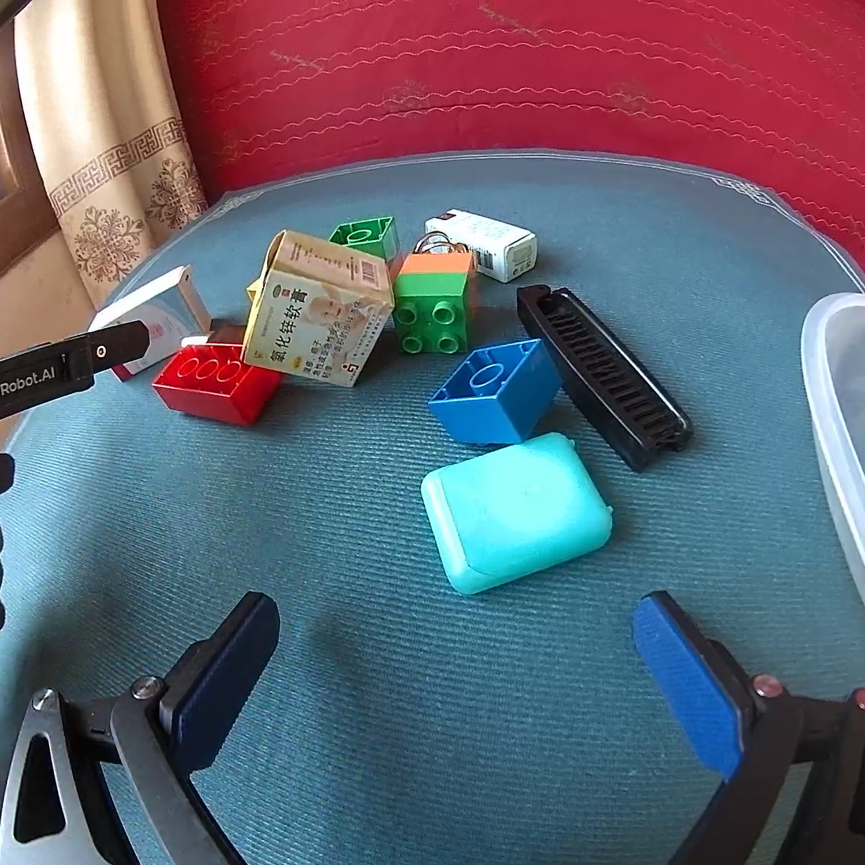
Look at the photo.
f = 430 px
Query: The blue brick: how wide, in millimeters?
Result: 43 millimetres
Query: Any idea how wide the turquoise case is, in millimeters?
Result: 48 millimetres
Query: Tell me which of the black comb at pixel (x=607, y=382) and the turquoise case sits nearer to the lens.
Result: the turquoise case
